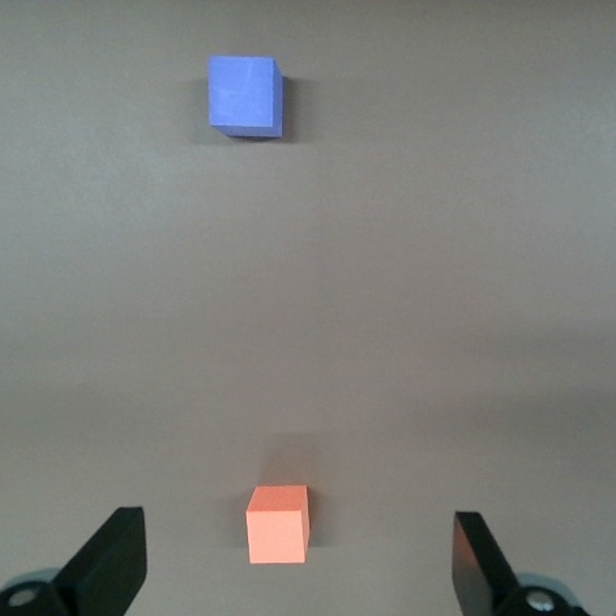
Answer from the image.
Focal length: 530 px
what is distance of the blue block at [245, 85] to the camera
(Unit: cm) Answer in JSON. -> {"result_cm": 47.9}
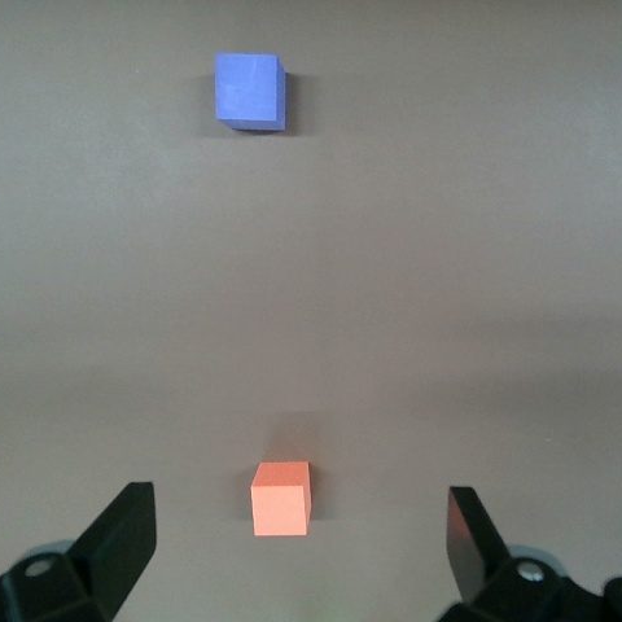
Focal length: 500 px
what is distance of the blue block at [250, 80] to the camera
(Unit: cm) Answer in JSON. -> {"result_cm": 47.9}
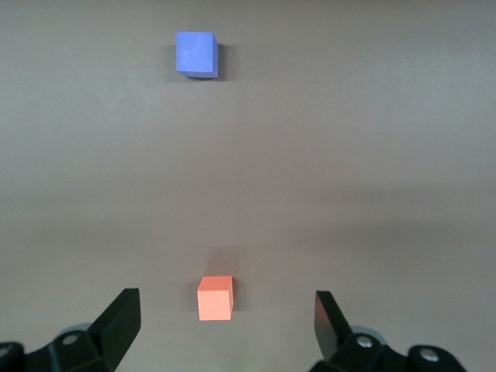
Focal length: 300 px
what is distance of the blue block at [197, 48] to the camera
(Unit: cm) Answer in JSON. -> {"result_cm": 47.9}
